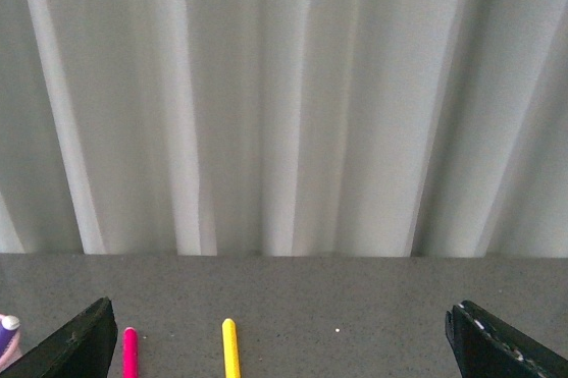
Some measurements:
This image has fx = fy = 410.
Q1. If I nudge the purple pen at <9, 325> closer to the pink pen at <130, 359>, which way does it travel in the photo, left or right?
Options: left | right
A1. right

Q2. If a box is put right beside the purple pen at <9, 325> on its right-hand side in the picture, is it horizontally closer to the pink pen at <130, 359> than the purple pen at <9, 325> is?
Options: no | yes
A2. yes

